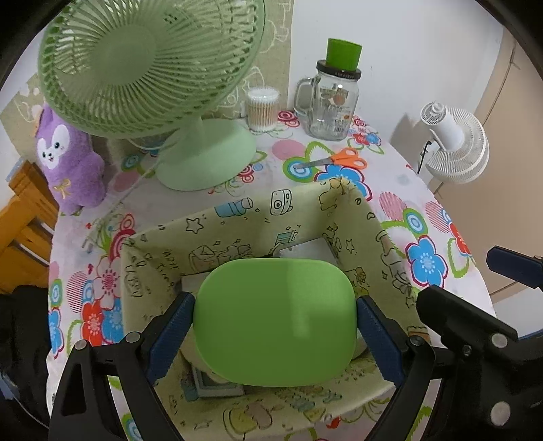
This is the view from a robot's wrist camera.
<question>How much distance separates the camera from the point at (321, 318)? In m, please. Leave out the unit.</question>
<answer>0.101</answer>
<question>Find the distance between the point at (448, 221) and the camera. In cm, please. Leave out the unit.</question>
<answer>26.7</answer>
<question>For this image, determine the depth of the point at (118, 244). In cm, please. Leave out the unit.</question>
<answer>23.2</answer>
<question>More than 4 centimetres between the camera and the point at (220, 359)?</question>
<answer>Yes.</answer>
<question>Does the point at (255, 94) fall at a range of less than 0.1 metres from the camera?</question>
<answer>No.</answer>
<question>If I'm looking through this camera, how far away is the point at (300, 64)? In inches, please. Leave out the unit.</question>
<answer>12.2</answer>
